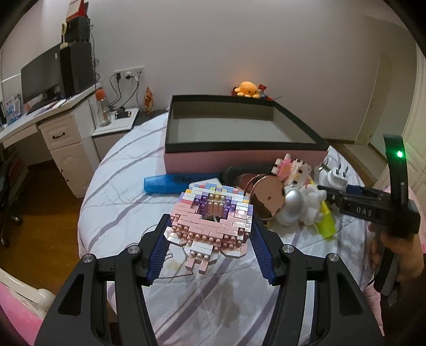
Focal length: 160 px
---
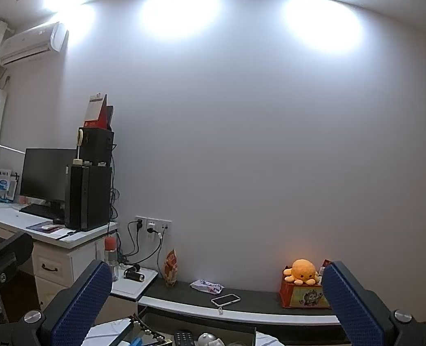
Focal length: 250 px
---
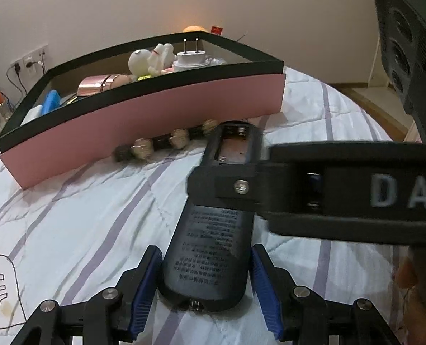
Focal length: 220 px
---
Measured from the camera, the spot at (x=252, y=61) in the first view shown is 1129 mm away.
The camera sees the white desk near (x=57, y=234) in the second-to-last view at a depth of 1078 mm.
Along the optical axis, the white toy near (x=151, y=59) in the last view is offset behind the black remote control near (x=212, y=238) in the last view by 164 mm.
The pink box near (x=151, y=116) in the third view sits 176 mm from the camera.
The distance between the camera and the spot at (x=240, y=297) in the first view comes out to 116 mm.
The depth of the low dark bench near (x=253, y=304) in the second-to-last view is 1263 mm.
